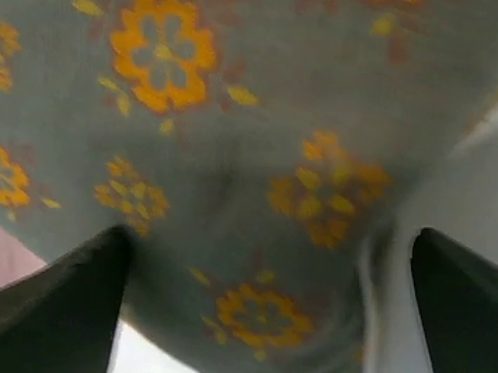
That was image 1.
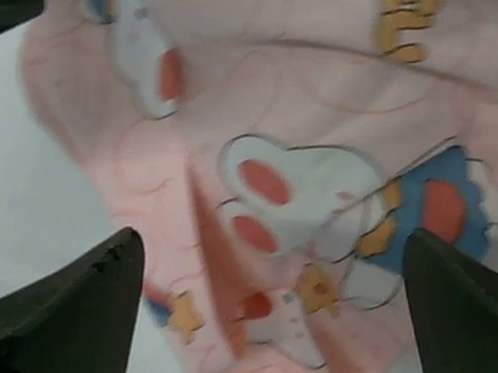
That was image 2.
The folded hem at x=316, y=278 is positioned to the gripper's right.
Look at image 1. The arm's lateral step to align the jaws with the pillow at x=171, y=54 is 0.7 inches left.
